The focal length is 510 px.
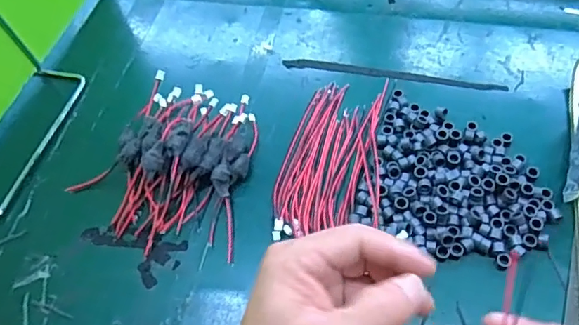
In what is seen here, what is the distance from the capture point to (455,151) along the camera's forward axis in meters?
0.38

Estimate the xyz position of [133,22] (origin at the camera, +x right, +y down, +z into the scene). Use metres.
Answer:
(-0.147, -0.136, 0.516)

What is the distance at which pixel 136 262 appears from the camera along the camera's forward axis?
38.4cm

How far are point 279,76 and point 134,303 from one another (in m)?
0.22

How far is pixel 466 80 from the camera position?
43.0 cm

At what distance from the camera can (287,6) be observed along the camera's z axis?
50.3cm

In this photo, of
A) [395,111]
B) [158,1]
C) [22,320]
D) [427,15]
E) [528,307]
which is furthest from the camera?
[158,1]

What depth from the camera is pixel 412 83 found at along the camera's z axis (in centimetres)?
43.1

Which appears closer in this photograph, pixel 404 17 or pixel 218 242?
pixel 218 242

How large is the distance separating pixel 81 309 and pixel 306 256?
20.1 cm

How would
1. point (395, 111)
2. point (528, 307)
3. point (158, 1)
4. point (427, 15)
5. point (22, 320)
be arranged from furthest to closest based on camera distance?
point (158, 1) → point (427, 15) → point (395, 111) → point (22, 320) → point (528, 307)

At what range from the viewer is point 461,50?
0.45 meters

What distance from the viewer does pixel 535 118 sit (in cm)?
39.9

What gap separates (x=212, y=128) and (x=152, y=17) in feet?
0.58

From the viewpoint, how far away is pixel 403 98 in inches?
16.47

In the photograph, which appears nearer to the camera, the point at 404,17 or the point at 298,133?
the point at 298,133

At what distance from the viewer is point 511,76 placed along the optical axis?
0.42 m

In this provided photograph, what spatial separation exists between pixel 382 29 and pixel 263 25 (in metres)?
0.11

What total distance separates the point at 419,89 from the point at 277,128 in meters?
0.13

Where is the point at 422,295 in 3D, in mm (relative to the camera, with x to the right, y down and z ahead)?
(65, 65, 240)

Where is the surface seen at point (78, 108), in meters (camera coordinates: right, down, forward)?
(-0.176, -0.047, 0.466)

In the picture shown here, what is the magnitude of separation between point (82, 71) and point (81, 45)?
0.139ft

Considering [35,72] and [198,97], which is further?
[35,72]
